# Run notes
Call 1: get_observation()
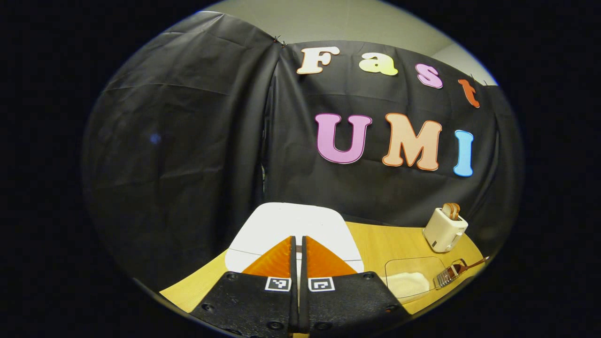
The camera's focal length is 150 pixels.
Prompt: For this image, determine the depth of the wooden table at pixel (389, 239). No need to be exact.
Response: 20 in

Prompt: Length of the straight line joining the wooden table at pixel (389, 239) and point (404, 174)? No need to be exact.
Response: 14 in

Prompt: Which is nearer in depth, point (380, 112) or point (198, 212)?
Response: Point (198, 212)

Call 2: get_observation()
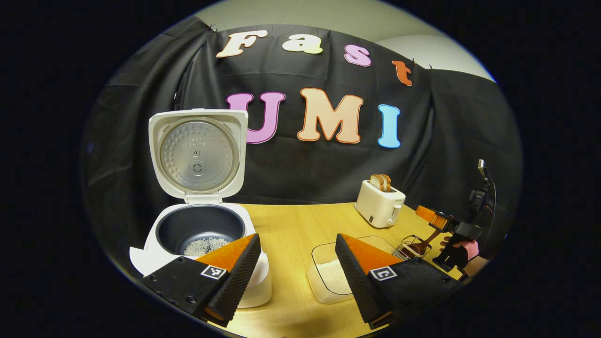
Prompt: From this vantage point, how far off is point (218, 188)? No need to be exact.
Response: 13 in

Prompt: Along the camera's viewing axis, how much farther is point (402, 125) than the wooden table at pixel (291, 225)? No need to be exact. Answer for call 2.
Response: 7 in

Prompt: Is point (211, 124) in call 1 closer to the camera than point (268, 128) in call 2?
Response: Yes

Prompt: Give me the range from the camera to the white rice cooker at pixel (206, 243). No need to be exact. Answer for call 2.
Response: 11 in

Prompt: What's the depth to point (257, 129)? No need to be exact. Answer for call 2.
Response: 27 in

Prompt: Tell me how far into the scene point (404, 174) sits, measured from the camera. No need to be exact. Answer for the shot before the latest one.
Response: 25 in

